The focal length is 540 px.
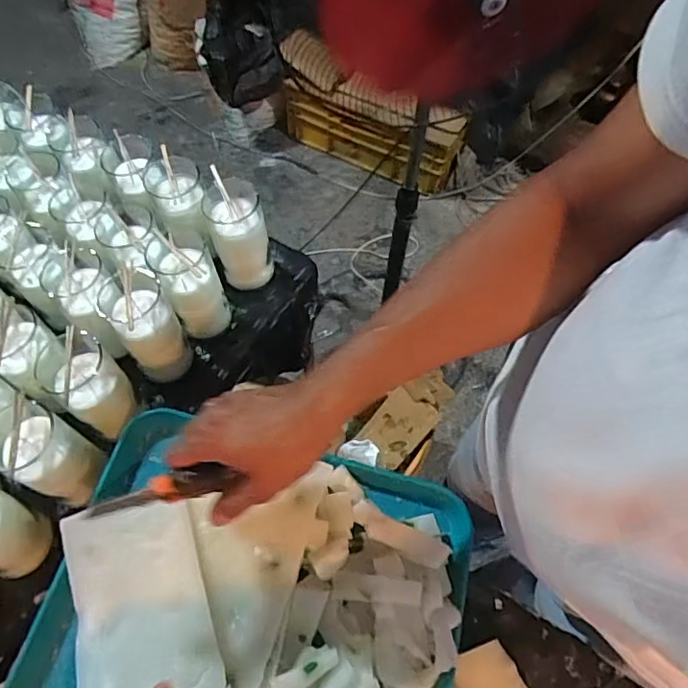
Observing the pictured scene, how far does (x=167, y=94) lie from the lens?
2.330m

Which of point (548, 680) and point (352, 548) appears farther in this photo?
point (548, 680)

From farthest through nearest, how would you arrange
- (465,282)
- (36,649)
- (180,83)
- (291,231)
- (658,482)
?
1. (180,83)
2. (291,231)
3. (36,649)
4. (465,282)
5. (658,482)

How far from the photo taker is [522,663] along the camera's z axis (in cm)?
58.1

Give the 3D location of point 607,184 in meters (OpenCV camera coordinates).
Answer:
(0.162, -0.098, 0.346)

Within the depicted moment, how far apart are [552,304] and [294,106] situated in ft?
5.709

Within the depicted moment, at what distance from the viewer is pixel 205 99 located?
229.9cm

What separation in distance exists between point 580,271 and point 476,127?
115.1 cm

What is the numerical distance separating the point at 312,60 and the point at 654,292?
1.656 meters

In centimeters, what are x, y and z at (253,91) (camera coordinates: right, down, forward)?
(-31.8, -87.8, 187.5)

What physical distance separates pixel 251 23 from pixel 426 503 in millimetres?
1973

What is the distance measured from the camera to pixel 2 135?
2.357 feet

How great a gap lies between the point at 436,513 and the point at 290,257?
39.4cm

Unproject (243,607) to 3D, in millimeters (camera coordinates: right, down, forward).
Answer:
(-86, 226, 462)

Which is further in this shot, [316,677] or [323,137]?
[323,137]

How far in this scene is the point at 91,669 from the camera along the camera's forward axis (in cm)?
42.6

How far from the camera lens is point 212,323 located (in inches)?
26.57

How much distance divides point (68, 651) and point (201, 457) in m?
0.232

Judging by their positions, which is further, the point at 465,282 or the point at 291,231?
the point at 291,231

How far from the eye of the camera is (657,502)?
0.282m

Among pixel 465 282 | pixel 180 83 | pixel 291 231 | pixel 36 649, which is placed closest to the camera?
pixel 465 282

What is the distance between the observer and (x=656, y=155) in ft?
1.010

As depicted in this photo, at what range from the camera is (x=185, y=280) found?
0.594 m
